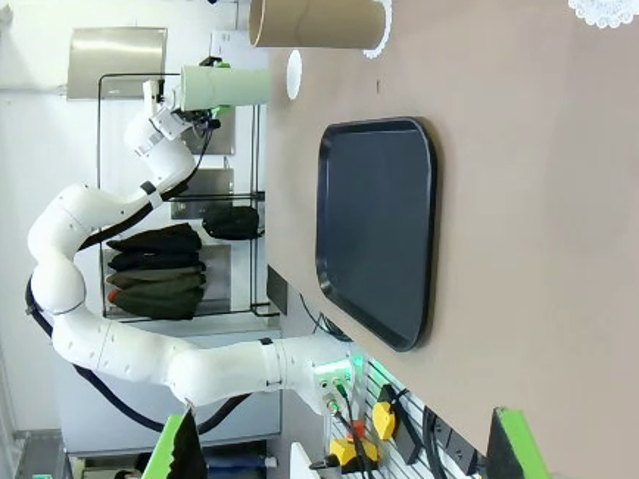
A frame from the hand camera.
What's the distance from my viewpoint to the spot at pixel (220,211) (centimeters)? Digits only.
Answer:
430.4
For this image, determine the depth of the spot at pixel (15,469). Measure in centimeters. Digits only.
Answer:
392.6
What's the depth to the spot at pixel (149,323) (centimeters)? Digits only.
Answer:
428.0
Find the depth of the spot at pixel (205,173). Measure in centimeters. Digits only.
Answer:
440.3
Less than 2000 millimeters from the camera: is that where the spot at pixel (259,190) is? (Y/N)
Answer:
N
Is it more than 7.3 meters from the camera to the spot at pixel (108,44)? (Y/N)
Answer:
N
